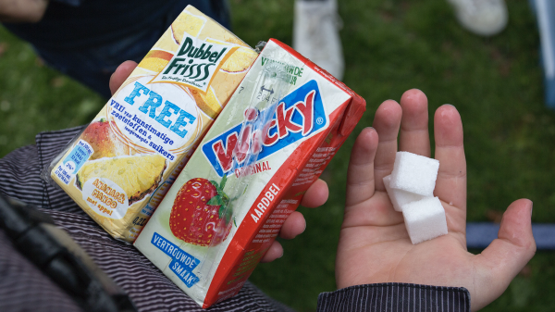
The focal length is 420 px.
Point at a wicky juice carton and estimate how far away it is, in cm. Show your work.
Pixel: (249, 173)
Edge pixels: (175, 282), (321, 69)
Size in the image = sqrt((321 - 175)**2 + (282 - 69)**2) = 258 px
True size ~ 11.1 cm
Depth = focal length * true size / size in the image = 420 * 11.1 / 258 = 18.1 cm
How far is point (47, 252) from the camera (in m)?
0.129
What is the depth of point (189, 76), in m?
0.186
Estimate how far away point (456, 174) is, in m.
0.217
